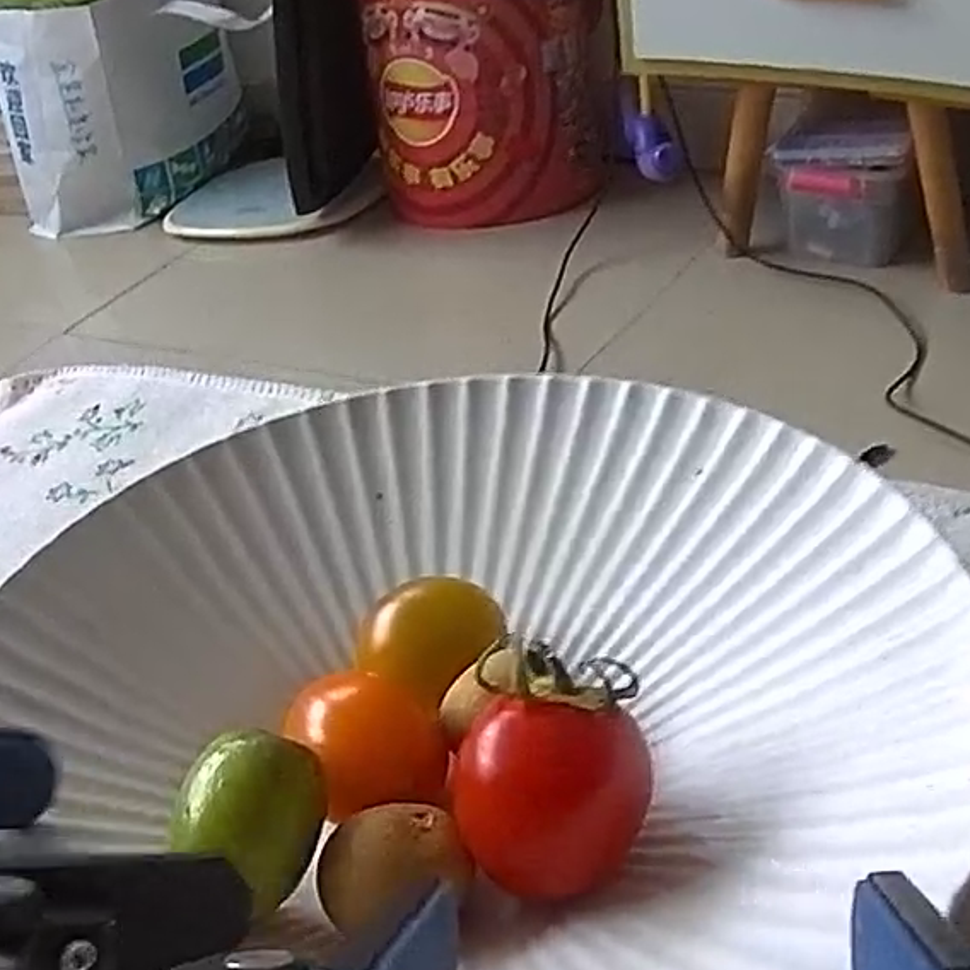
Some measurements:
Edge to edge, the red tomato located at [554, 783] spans 3 centimetres.
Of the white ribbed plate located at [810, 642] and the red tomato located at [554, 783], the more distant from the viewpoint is the white ribbed plate.
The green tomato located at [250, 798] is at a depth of 20 centimetres.
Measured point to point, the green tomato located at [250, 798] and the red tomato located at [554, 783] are 5 centimetres apart.
